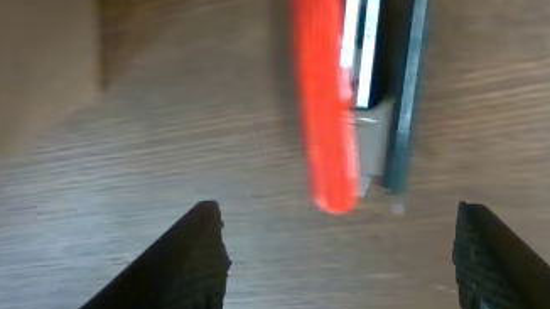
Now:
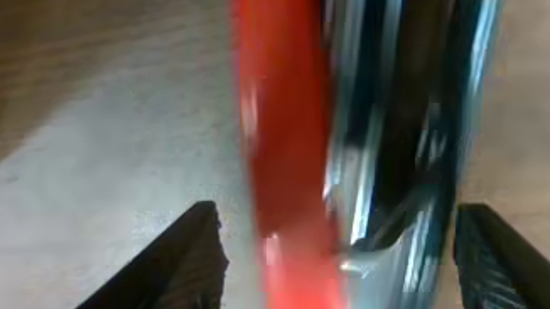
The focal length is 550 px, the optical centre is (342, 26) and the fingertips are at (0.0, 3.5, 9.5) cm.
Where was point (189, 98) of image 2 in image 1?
[250, 30]
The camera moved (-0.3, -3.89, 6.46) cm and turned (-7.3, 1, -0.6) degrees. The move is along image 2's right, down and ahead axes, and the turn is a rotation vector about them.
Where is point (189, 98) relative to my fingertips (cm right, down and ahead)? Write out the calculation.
In image 1: (250, 30)
Lens distortion: small
Without the rotation = (250, 30) rotated by (7.3, -1, 0.6) degrees = (240, -42)
Shift in y = -42 - 98 = -140 px
Pixels from centre = -42 - 26 = -68 px
Depth = (focal length * move down - pixels from centre * move ahead) / shift = (550 * (-3.89) - (-68) * 6.46) / (-140) = (-2139.5 - (-439.28)) / (-140) = -1700.22 / (-140) = 12.1 cm
Right of the camera = (x - centre x) * depth / focal length = (189 - 342) * 12.1 / 550 = -3.4 cm
Down from the camera = (y - centre y) * depth / focal length = (98 - 26) * 12.1 / 550 = 1.6 cm
Offset = (right, down, depth) - fingertips = (-3.4, 1.6, 12.1) - (0.0, 3.5, 9.5) = (-3.4, -1.9, 2.6) cm
Between the fingers? no
